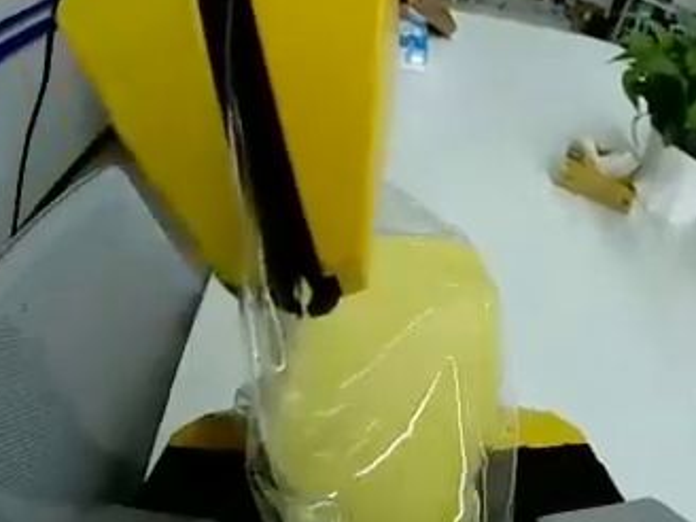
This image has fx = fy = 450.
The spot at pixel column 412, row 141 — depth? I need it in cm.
Roughly 71.4 centimetres.
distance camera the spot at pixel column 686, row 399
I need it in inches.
Roughly 14.6 inches.
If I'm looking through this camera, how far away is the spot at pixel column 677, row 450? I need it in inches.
Roughly 13.0 inches.
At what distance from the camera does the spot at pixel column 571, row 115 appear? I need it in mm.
Roughly 864 millimetres.
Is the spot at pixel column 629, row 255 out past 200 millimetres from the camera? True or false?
True.
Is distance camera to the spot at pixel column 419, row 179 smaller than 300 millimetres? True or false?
False.
